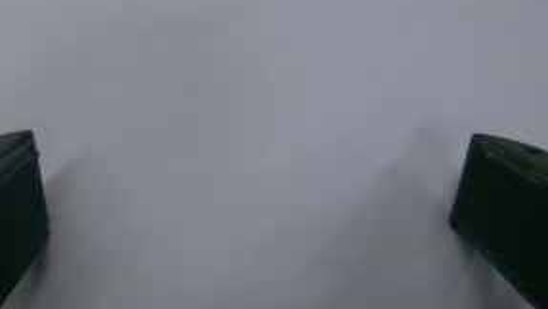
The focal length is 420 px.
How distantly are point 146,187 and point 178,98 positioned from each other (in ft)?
0.090

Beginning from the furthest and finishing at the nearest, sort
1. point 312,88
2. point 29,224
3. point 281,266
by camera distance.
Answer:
1. point 312,88
2. point 281,266
3. point 29,224

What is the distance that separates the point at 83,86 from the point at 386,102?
0.086 metres

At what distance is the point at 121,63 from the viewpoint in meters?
0.115

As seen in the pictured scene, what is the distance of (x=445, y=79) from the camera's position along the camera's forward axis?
128mm

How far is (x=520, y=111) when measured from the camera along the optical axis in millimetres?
127

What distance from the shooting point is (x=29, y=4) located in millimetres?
118

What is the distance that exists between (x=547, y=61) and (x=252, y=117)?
91 mm

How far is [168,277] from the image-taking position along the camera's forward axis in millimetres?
94

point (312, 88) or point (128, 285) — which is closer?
point (128, 285)

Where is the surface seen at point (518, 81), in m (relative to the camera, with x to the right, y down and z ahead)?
(0.071, -0.022, 0.131)

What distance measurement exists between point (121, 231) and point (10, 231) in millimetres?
29

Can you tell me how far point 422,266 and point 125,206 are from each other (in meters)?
0.074

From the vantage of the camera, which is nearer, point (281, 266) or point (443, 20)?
point (281, 266)

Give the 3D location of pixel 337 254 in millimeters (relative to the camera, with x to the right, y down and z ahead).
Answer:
(15, 24, 102)

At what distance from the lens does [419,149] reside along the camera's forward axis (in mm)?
118

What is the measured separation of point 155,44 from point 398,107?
2.83 inches

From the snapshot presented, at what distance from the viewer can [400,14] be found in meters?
0.135

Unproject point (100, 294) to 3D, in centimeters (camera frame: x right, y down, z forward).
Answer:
(-3.9, 3.2, 8.9)

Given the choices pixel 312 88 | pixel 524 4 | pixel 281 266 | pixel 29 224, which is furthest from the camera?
pixel 524 4

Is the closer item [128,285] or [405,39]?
[128,285]

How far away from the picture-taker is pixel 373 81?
124 millimetres

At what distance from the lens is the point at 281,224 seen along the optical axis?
10.3 centimetres
